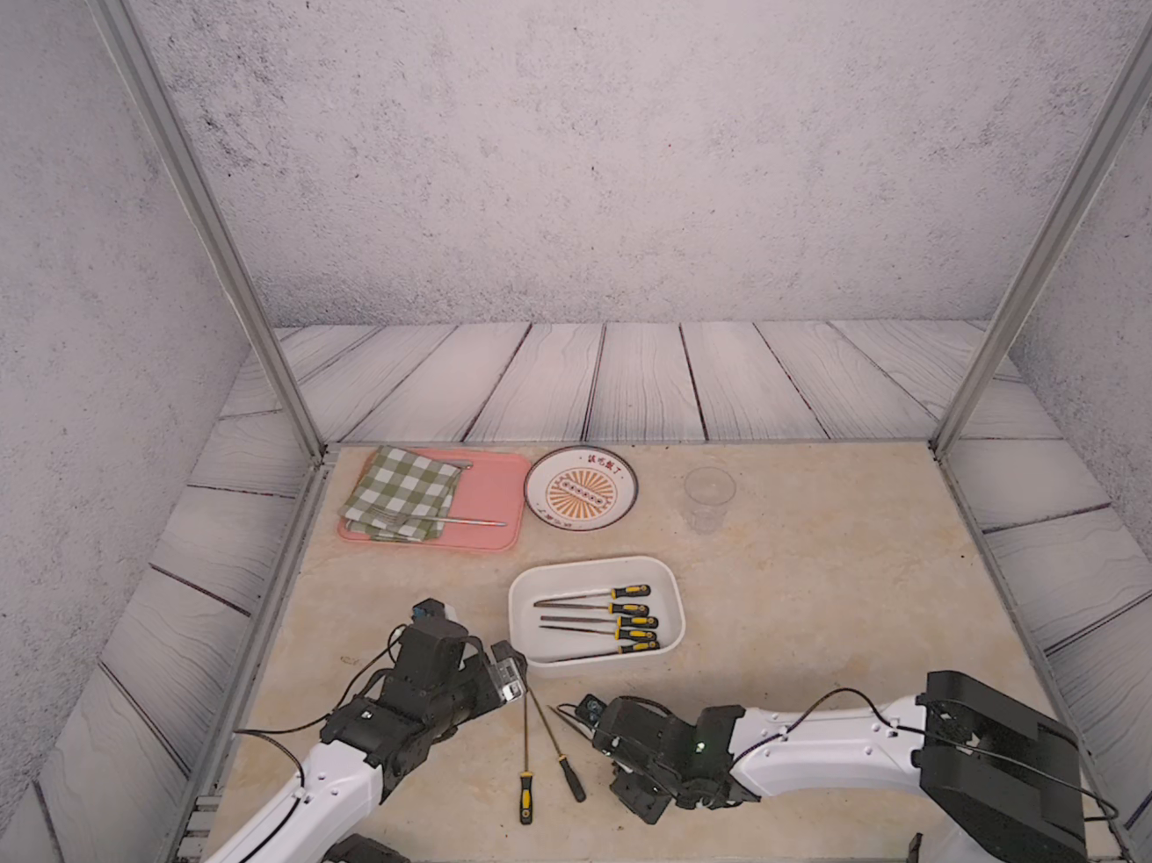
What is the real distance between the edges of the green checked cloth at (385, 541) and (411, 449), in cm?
18.5
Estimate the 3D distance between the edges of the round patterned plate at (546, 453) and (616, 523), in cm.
19.1
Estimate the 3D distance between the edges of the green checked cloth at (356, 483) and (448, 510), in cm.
17.3
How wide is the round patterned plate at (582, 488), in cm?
18.7
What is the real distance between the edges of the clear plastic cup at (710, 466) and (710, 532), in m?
0.110
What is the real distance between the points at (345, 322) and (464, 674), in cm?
63.3
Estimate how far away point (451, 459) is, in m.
1.202
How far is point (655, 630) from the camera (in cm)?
97.8
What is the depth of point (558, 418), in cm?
123.4
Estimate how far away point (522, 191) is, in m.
0.922
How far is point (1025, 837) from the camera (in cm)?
43.5
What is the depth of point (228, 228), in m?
0.949
